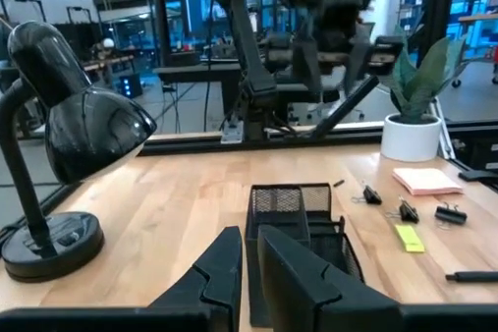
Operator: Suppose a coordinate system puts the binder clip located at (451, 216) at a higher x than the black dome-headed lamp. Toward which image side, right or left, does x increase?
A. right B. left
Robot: A
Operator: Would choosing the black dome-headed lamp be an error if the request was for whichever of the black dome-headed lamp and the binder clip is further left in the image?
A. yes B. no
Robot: B
